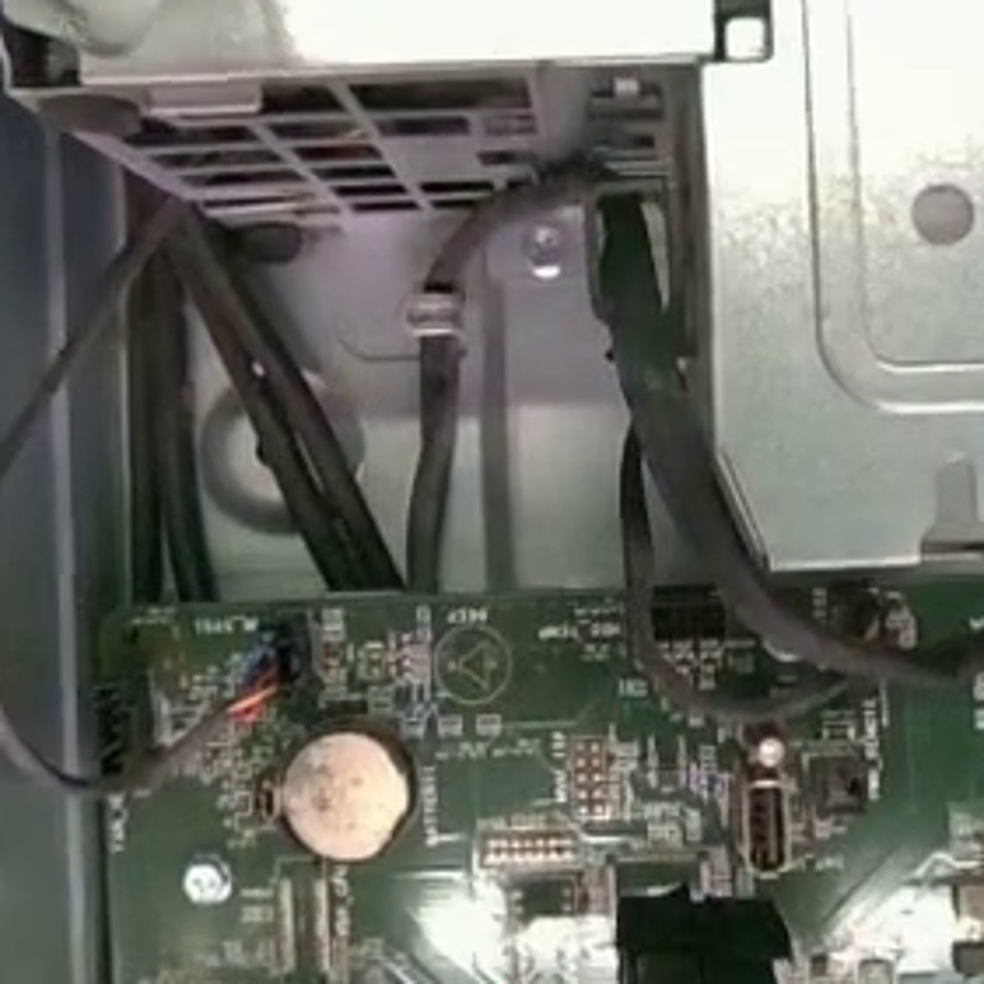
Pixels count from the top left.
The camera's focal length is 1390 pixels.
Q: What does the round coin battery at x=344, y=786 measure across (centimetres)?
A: 2.1
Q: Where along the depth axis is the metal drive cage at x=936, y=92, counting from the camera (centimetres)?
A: 14.3
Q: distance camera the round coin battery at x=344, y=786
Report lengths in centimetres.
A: 21.9
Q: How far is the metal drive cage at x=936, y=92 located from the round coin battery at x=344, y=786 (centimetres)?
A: 14.1
